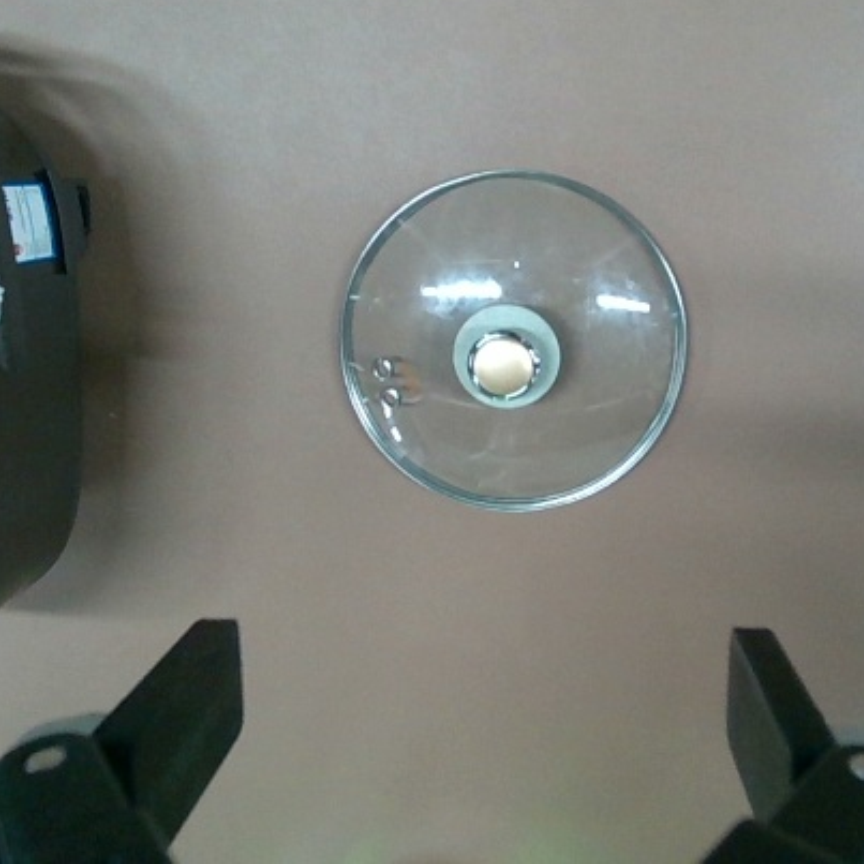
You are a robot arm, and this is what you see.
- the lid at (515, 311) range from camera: 0.545 m
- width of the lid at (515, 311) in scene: 0.239 m
